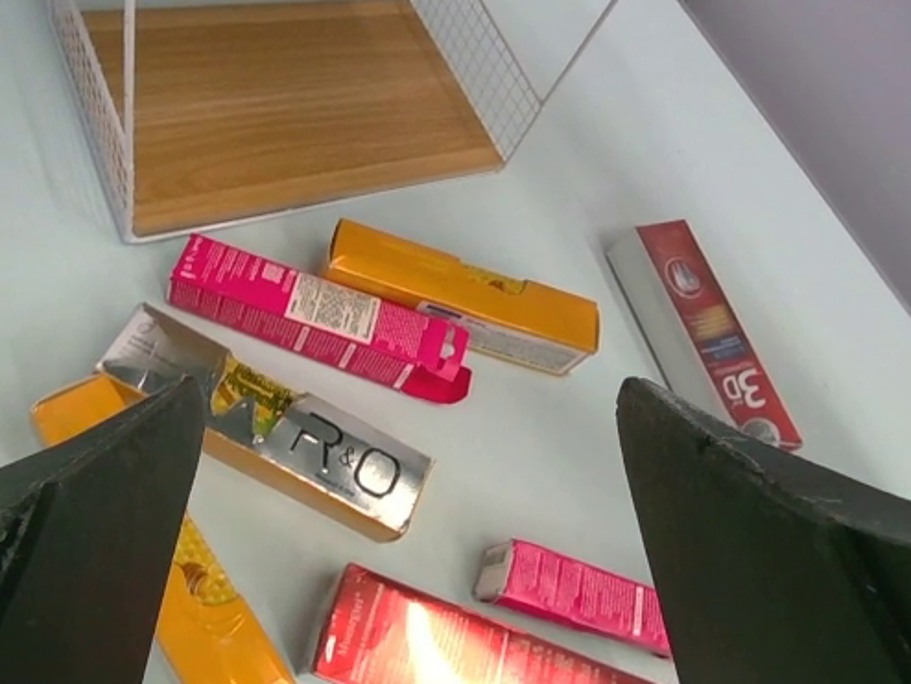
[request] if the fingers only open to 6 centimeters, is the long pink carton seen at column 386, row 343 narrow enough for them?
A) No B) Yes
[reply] B) Yes
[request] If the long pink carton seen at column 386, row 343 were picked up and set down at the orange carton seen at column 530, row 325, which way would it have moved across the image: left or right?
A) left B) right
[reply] B) right
